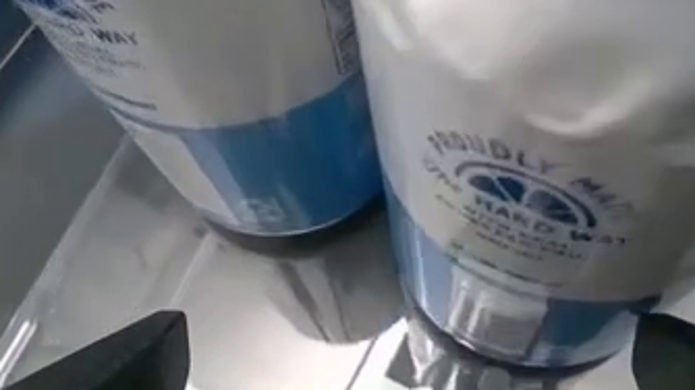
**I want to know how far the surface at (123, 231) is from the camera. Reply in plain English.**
About 15.4 cm.

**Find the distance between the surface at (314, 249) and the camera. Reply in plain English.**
It's about 14.8 cm away.

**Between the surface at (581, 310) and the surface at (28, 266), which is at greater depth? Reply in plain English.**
It would be the surface at (28, 266).

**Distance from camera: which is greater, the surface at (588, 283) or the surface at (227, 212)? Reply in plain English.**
The surface at (227, 212).

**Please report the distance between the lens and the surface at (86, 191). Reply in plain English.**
Estimated at 15.9 cm.

